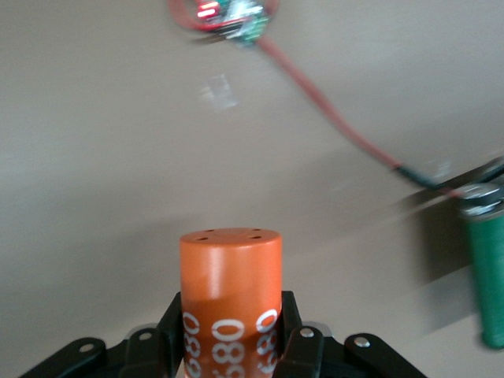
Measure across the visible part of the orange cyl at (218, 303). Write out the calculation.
True span ≈ 4.2 cm
Opposite edges: (182, 303), (280, 303)
Apparent span = 280 − 182 = 98 px
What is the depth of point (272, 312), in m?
0.128
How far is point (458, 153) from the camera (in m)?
0.337
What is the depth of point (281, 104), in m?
0.284
